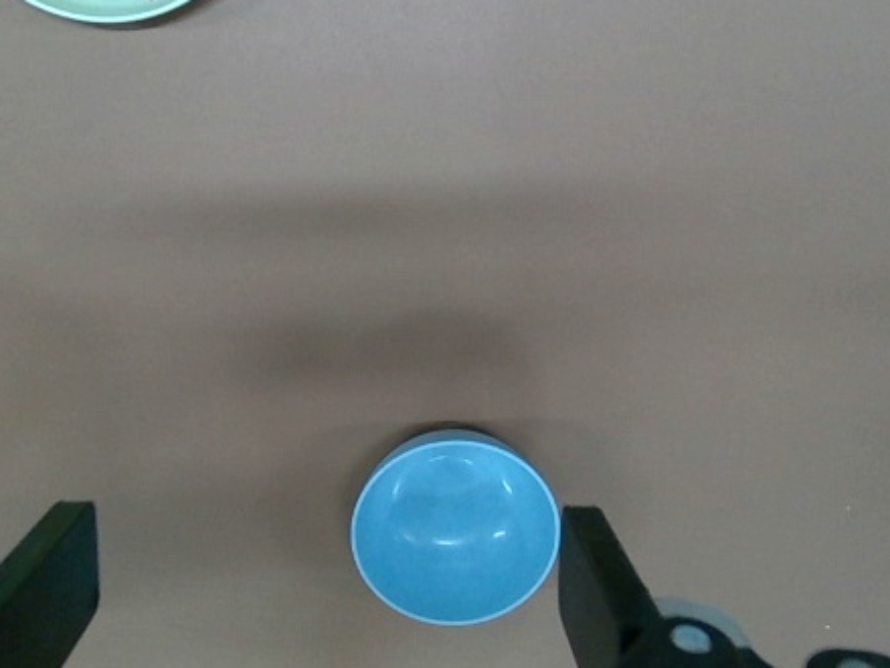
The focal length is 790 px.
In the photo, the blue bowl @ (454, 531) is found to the right of the gripper.
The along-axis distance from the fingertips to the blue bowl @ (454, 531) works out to 0.369 m.
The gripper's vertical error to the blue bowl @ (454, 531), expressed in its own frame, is 0.185 m down.
